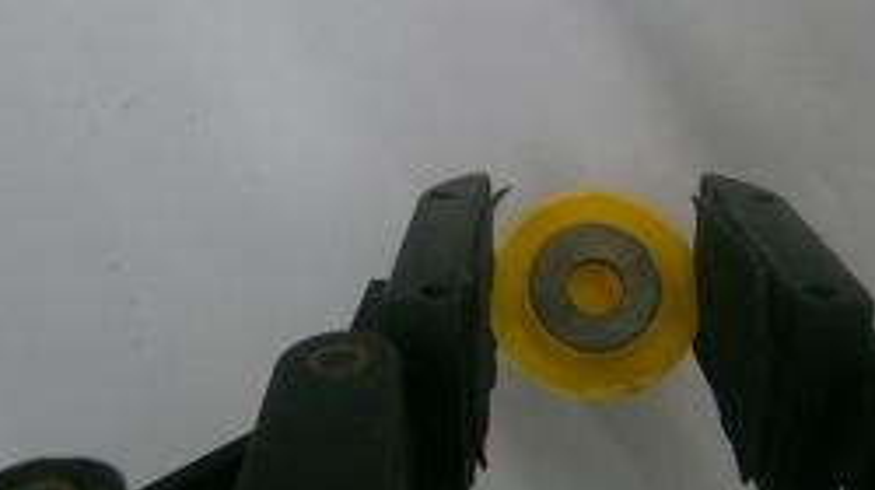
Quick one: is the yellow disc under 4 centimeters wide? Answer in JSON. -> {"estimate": true}
